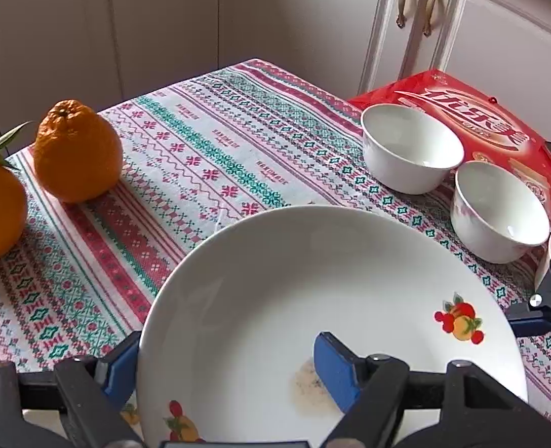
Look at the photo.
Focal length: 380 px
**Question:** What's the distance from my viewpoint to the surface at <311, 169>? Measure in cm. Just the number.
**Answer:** 37.7

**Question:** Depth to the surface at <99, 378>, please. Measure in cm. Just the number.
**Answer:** 9.4

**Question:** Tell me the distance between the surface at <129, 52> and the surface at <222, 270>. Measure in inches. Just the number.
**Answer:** 39.6

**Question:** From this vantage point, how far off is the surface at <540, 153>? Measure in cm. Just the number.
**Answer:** 52.2

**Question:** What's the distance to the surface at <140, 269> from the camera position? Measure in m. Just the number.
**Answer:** 0.273

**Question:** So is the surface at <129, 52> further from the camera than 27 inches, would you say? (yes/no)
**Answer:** Yes

